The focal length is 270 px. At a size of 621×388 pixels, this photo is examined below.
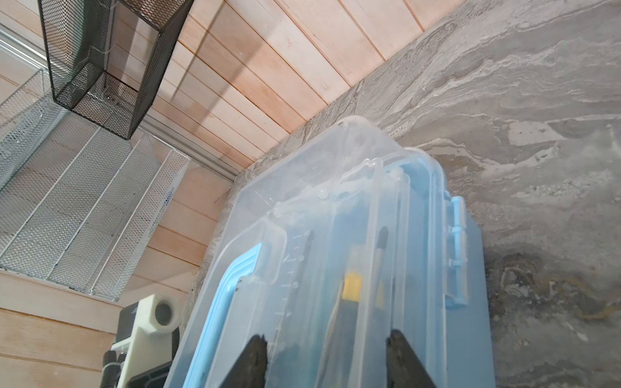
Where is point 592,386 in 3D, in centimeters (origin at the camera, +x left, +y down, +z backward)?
(-12.7, 8.1, -11.7)

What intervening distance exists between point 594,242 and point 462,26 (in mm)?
260

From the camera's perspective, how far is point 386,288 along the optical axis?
0.363 feet

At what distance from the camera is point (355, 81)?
492 mm

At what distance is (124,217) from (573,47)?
775mm

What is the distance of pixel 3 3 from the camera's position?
55.9cm

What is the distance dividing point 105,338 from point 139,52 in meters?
0.580

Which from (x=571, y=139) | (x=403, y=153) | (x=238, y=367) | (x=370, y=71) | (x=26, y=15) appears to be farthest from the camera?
(x=26, y=15)

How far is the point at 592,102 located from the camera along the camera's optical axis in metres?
0.168

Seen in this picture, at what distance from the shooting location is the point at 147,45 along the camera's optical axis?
555 mm

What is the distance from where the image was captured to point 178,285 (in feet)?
2.327

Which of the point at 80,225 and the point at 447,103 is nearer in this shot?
the point at 447,103

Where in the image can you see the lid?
(327,176)

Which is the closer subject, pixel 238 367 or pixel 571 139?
pixel 238 367

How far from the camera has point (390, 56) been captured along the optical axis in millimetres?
440

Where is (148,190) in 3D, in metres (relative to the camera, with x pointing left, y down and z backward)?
(0.361, -0.007, -0.619)

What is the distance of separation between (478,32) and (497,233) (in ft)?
0.702

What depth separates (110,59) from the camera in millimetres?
588
